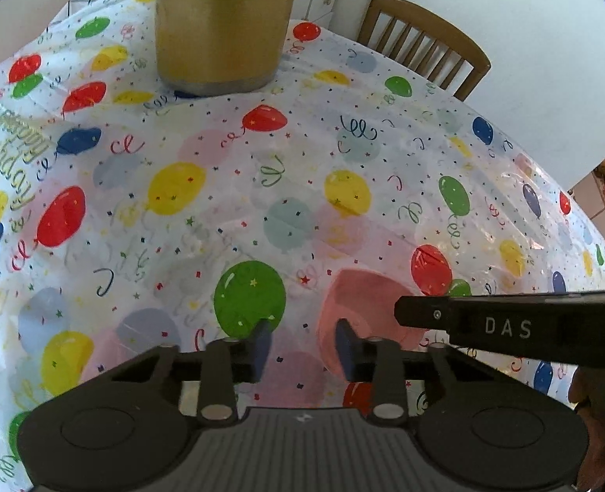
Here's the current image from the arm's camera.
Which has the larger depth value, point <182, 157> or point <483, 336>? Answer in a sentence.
Point <182, 157> sits farther back.
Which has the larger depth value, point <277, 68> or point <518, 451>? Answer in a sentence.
Point <277, 68> sits farther back.
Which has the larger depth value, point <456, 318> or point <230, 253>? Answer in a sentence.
Point <230, 253> sits farther back.
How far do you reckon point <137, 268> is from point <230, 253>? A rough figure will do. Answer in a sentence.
It's about 6 cm.
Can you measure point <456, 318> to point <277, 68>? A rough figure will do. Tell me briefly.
Approximately 30 cm.
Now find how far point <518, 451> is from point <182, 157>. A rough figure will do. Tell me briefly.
Just about 24 cm.
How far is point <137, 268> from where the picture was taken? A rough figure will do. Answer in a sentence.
Point <137, 268> sits about 16 cm away.
